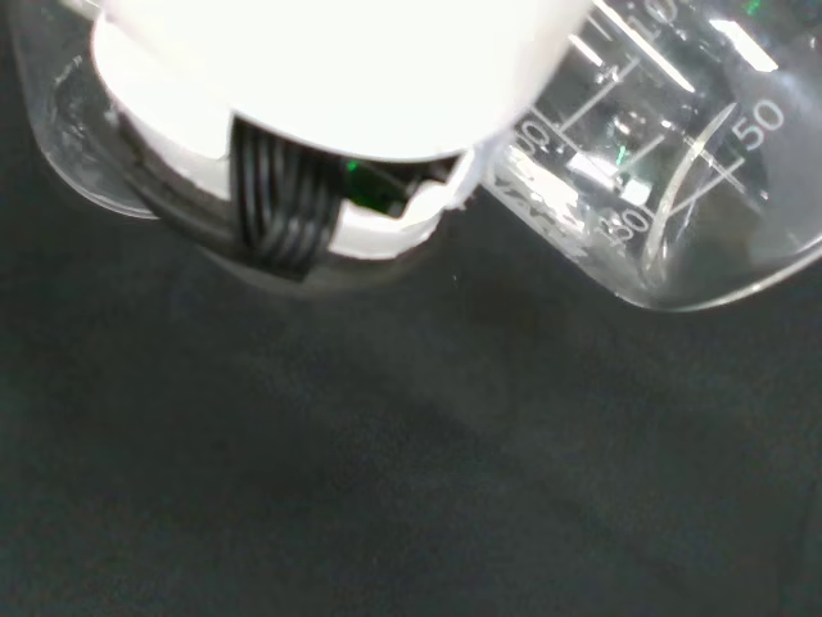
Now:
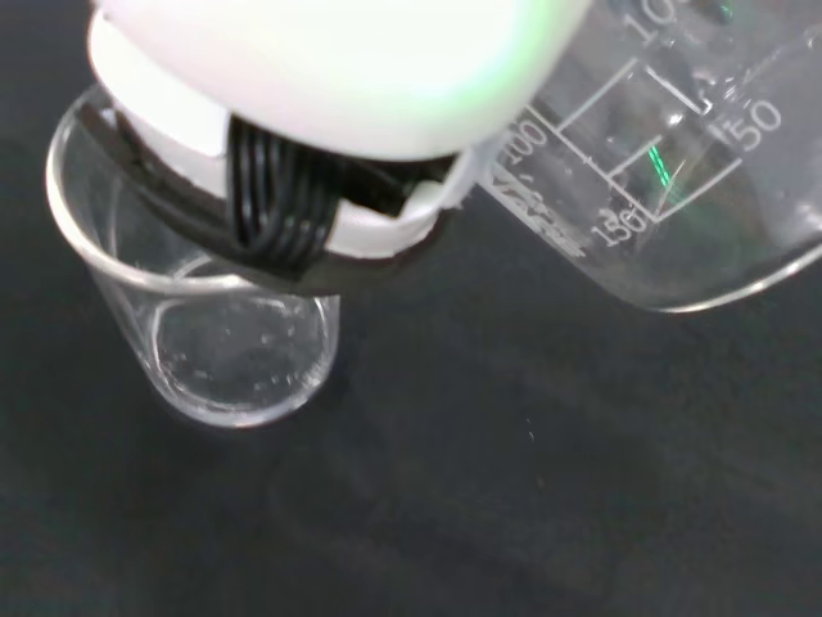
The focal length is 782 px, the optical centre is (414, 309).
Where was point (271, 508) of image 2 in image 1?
[178, 317]
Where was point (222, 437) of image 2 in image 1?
[126, 230]
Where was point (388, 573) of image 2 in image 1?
[299, 400]
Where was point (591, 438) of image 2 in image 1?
[515, 294]
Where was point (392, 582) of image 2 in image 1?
[302, 410]
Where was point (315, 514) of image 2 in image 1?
[227, 330]
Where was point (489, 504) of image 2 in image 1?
[410, 344]
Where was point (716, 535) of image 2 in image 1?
[612, 400]
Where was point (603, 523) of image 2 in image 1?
[514, 377]
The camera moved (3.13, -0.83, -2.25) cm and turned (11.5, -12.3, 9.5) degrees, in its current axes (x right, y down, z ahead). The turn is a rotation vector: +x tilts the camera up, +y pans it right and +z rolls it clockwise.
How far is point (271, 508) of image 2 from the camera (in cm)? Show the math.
Match in image 1: (178, 317)
Lens distortion: small
Corrected for the turn = (178, 317) rotated by (-11.5, 12.3, -9.5) degrees = (366, 498)
Parallax in x = 366 - 271 = 95 px
Pixels from centre = 366 - 414 = -48 px
Depth = (focal length * move right - pixels from centre * move ahead) / parallax = (782 * 3.13 - (-48) * (-2.25)) / 95 = (2447.66 - 108) / 95 = 2339.66 / 95 = 24.6 cm
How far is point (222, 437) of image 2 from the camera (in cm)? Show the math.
Match in image 1: (126, 230)
Lens distortion: small
Corrected for the turn = (126, 230) rotated by (-11.5, 12.3, -9.5) degrees = (308, 420)
Parallax in x = 308 - 222 = 86 px
Pixels from centre = 308 - 414 = -106 px
Depth = (focal length * move right - pixels from centre * move ahead) / parallax = (782 * 3.13 - (-106) * (-2.25)) / 86 = (2447.66 - 238.5) / 86 = 2209.16 / 86 = 25.7 cm
